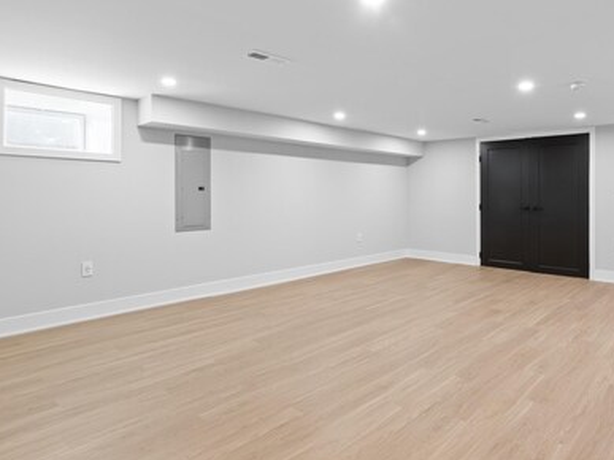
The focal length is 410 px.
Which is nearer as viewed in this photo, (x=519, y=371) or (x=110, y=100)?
(x=519, y=371)

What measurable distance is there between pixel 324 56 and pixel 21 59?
2330 mm

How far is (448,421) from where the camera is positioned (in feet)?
7.44

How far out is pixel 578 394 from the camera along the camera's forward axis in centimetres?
243

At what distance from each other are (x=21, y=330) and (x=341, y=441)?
132 inches

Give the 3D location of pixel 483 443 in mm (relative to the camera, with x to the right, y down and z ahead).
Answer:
(904, 1067, 2050)

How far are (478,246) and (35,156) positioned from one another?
6264 millimetres

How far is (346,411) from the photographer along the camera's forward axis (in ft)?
8.06

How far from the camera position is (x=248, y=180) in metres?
5.66

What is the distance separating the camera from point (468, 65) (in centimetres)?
304

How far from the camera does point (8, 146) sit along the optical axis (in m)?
4.01

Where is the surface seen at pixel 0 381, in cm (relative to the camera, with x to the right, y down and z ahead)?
(-199, 99, 319)

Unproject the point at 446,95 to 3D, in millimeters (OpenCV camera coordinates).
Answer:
(1490, -1416, 4035)

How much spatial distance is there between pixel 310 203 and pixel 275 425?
430cm

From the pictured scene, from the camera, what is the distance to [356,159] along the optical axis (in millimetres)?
7036

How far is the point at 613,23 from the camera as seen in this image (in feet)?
6.85

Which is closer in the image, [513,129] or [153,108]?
[153,108]

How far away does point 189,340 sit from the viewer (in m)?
3.80

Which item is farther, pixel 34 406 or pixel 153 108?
pixel 153 108

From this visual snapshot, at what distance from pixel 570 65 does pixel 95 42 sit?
11.5 feet

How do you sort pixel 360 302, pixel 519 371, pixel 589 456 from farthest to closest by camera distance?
pixel 360 302
pixel 519 371
pixel 589 456

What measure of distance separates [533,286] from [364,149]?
10.9 ft

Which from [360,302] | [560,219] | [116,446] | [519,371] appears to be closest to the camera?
[116,446]
